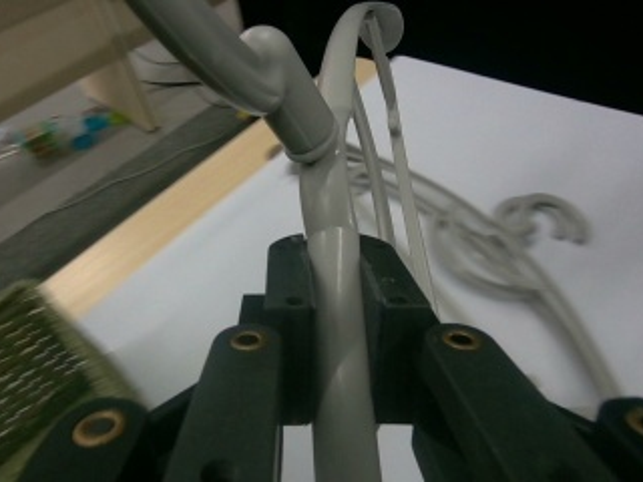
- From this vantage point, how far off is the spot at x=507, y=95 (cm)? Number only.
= 56.5
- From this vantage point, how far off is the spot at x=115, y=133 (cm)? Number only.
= 175.1
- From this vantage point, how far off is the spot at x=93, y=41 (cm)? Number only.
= 138.2
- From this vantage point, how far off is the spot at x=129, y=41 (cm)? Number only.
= 147.0
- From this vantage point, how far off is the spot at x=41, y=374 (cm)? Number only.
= 32.8
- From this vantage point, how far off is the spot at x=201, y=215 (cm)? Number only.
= 50.0
